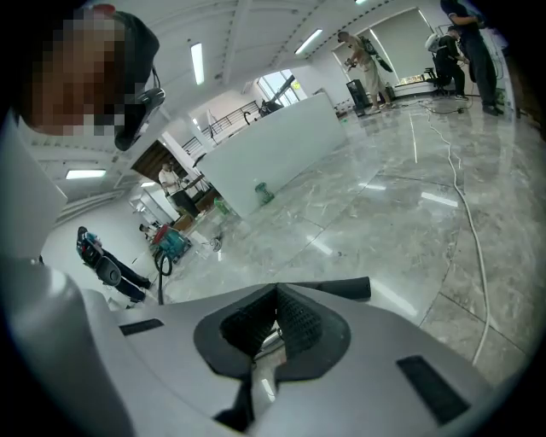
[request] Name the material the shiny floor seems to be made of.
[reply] Polished stone or tile
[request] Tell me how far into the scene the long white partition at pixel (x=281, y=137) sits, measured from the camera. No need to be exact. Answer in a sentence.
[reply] The long white partition at pixel (x=281, y=137) sits 94 centimeters from the camera.
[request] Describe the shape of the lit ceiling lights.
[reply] Long, thin rectangles
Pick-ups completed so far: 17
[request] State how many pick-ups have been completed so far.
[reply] 17 pick-ups
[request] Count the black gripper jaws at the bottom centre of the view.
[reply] Two
